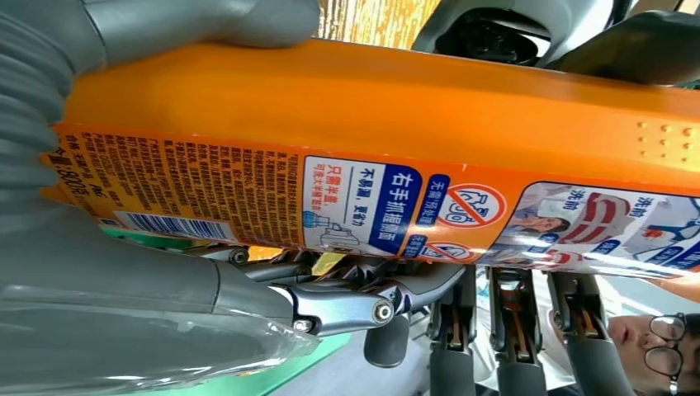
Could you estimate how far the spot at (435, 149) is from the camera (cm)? 8.9 cm
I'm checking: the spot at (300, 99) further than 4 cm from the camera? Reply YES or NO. YES
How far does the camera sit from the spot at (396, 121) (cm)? 8.9 cm
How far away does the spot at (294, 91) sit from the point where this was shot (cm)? 8.9 cm
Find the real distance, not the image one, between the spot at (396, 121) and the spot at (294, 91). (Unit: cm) 2.7 cm
